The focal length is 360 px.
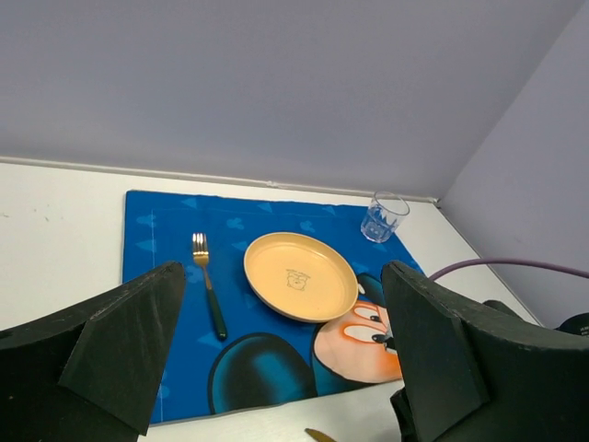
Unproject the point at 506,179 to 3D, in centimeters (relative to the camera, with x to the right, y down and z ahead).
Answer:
(52.8, -11.9, 90.0)

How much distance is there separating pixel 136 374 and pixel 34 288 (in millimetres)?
449

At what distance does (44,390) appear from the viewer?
6.9 centimetres

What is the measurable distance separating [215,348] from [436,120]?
0.727 meters

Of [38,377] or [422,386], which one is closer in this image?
[38,377]

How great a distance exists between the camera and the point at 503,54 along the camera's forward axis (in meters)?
0.795

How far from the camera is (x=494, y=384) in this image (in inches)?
2.63

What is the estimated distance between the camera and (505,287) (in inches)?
32.73

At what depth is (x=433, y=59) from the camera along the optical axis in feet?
2.462

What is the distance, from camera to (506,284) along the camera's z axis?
2.819ft

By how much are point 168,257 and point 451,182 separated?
0.829 m

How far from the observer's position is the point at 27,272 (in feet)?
1.526

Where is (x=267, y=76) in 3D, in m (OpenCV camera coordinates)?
(-0.056, -0.279, 0.672)

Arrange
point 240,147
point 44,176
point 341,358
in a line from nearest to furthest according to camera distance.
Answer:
point 341,358 < point 44,176 < point 240,147

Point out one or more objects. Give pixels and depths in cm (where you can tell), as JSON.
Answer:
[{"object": "fork", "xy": [208, 285], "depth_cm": 54.0}, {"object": "plate", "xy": [299, 274], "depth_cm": 61.9}, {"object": "glass", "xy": [383, 217]}]

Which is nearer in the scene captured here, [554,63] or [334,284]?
[334,284]

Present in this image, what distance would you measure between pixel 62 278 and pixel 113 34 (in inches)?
14.77

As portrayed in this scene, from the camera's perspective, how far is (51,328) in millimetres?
79
